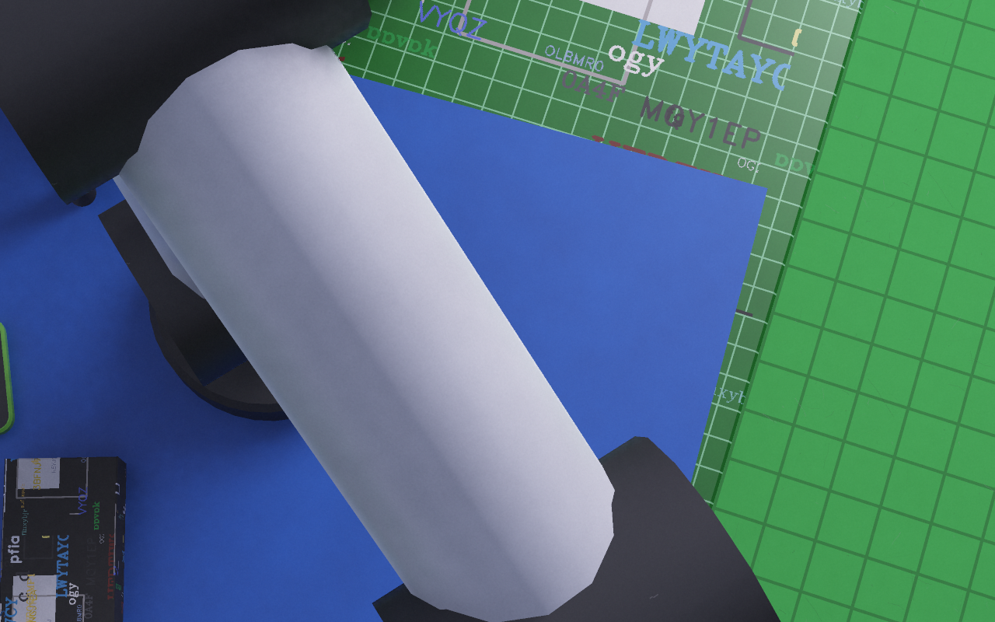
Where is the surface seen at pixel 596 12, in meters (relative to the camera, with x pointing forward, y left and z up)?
(1.161, -0.060, 0.180)

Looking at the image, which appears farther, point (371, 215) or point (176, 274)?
point (176, 274)

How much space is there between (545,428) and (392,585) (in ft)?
1.556

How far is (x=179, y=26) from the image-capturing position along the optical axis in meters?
0.560

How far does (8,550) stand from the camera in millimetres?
1055

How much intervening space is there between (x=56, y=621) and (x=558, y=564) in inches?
19.75

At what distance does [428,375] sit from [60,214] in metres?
0.579

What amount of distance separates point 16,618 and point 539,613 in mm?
506

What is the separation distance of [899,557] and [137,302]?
38.69 inches

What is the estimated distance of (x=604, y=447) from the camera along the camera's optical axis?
3.609ft

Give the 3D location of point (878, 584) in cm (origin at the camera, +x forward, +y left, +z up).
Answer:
(185.4, -36.5, -26.2)

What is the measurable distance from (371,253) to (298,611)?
52.3cm

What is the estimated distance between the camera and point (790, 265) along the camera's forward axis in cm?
192.5

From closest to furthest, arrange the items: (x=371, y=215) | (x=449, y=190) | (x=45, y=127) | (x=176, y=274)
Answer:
(x=45, y=127), (x=371, y=215), (x=176, y=274), (x=449, y=190)

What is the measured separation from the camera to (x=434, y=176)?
1136 mm

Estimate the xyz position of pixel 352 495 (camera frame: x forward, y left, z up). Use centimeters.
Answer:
(63.2, 4.7, -6.0)

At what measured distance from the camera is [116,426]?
3.608 ft

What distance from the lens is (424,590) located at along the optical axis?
2.092 ft

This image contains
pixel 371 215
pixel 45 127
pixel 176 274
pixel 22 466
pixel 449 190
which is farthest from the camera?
pixel 449 190

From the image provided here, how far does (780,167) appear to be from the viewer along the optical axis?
114.0 centimetres

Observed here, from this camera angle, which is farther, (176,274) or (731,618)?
(176,274)

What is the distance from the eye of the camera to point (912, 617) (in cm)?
184.7
